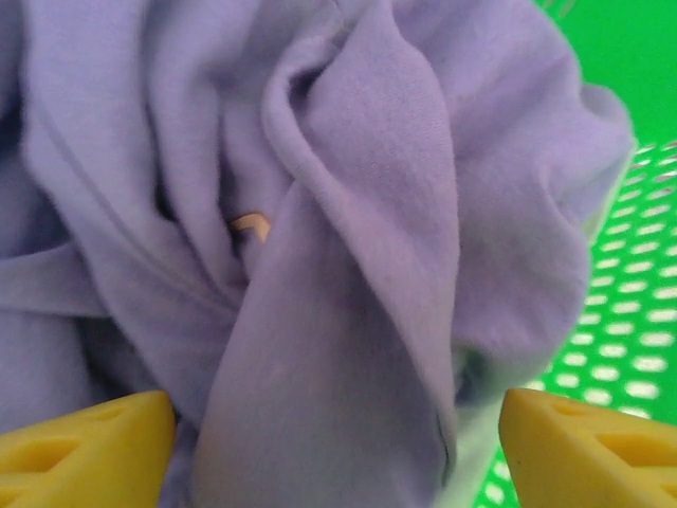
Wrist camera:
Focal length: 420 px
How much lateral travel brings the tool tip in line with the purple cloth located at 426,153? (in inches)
0.6in right
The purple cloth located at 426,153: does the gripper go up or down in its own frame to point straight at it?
up
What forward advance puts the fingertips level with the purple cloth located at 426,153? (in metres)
0.007m
